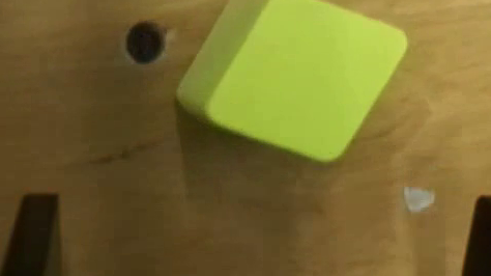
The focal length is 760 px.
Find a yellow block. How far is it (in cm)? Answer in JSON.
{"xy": [307, 74], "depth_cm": 14.4}
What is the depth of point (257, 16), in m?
0.14
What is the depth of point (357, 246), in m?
0.18
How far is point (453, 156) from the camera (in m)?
0.18
